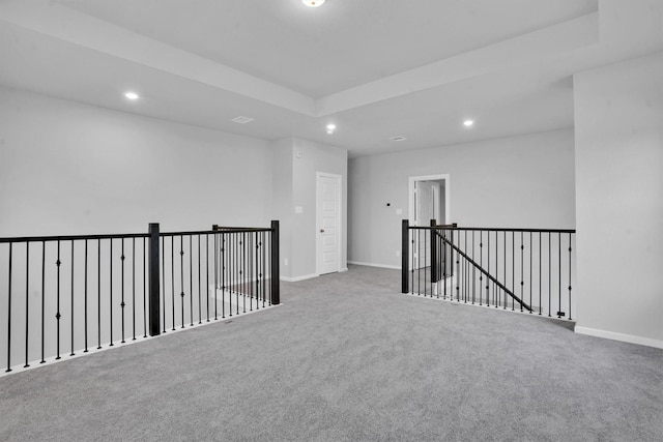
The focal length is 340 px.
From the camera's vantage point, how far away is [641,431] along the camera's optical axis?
187cm

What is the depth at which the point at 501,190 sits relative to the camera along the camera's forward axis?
6523mm

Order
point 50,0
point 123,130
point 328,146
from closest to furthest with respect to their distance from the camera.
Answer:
1. point 50,0
2. point 123,130
3. point 328,146

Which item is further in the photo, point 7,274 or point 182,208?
point 182,208

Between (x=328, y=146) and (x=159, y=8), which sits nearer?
(x=159, y=8)

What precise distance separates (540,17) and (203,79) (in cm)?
337

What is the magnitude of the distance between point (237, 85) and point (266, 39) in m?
0.87

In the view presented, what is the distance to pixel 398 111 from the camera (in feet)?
15.7

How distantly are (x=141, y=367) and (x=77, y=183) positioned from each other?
302 cm

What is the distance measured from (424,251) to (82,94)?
7.05 meters

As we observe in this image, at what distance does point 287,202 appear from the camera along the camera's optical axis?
6.42 m

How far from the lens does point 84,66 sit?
11.1 ft

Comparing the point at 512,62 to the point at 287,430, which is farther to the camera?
the point at 512,62

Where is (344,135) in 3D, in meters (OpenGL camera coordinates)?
(0.23, 1.56, -6.18)

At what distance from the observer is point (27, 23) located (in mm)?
2703

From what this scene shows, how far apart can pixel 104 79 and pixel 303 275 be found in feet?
14.0

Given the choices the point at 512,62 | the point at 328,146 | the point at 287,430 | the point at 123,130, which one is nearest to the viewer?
the point at 287,430

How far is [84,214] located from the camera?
448 cm

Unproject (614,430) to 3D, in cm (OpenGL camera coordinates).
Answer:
(156, -115, -188)

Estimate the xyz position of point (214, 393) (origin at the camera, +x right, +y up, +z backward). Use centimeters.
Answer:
(-77, -114, -224)

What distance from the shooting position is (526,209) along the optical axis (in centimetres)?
625

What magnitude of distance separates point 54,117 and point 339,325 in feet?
14.1

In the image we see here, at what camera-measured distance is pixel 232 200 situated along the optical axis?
615 centimetres
